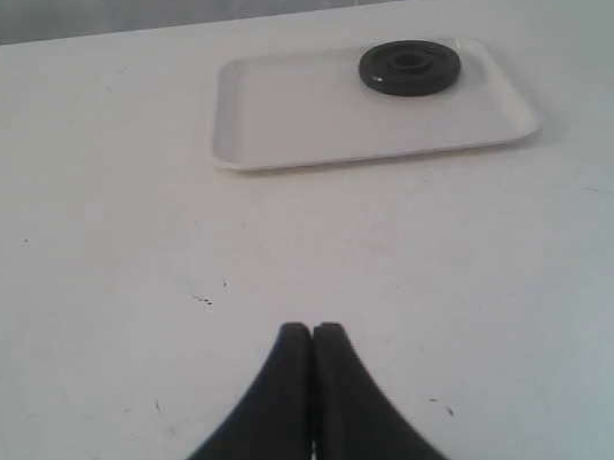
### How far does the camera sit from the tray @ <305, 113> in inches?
19.0

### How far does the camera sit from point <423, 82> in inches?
18.9

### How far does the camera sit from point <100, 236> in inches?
15.2

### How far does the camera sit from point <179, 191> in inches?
16.4

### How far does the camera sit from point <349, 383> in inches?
3.6

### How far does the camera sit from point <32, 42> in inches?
25.8

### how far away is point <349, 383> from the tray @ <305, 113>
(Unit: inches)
16.2

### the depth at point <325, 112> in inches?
18.9

